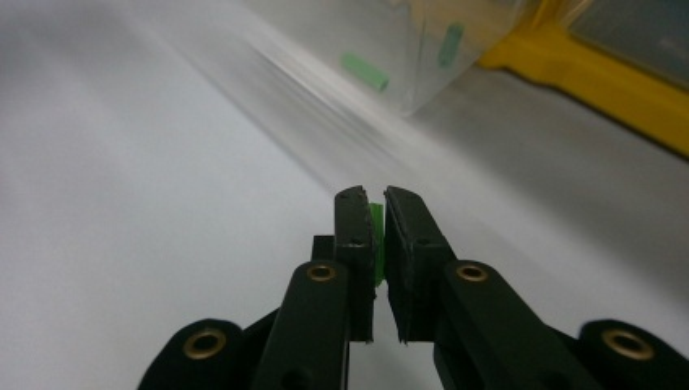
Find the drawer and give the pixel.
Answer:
[407, 56]

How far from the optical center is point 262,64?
193mm

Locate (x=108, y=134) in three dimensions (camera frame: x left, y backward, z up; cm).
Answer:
(11.9, -17.8, 3.1)

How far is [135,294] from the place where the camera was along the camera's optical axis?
0.14 metres

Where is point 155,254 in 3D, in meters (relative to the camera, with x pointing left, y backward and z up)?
(0.077, -0.144, -0.024)

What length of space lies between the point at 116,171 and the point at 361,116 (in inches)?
4.71

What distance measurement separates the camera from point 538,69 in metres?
0.16

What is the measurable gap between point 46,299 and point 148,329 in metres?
0.05

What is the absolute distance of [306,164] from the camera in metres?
0.16

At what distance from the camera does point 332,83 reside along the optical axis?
182mm

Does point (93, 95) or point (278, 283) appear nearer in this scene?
point (278, 283)

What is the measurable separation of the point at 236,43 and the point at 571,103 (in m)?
0.18

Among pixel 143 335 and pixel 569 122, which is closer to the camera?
pixel 143 335

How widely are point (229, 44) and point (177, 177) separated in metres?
0.09

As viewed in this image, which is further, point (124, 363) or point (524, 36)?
point (524, 36)

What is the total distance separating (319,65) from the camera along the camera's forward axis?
189mm

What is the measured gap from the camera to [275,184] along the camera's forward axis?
156 millimetres

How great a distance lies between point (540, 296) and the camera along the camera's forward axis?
0.12 metres
